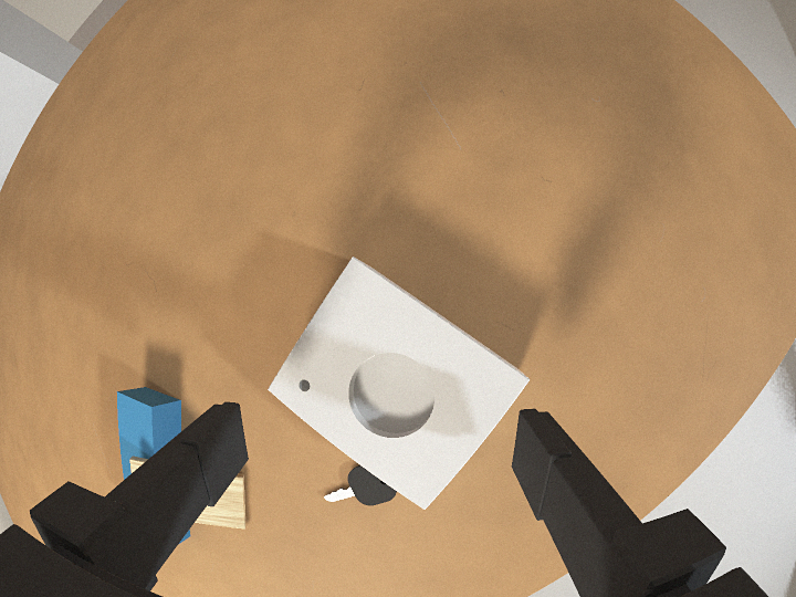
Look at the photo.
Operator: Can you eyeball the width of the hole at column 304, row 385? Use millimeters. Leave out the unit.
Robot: 6
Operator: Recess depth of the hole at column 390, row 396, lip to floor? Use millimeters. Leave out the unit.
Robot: 7
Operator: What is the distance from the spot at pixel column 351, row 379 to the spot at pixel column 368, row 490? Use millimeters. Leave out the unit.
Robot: 74
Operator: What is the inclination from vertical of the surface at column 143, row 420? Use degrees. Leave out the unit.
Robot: 90
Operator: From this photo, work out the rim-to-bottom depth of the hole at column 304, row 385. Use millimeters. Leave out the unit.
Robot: 5
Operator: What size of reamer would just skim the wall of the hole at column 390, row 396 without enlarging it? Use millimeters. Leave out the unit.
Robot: 38
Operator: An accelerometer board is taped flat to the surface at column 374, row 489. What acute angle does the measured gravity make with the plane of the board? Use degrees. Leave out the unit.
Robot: 90
